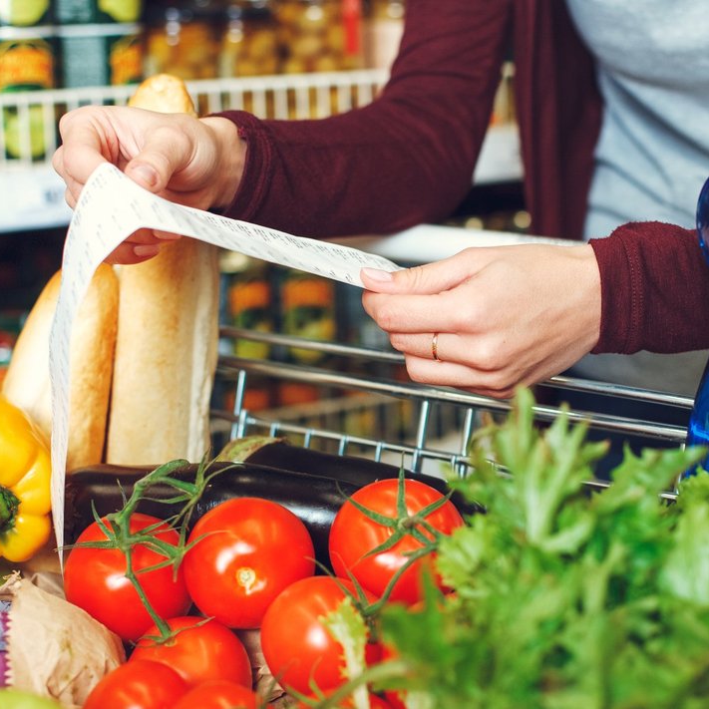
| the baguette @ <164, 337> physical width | 0.060 m |
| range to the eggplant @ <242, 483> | 0.957 m |
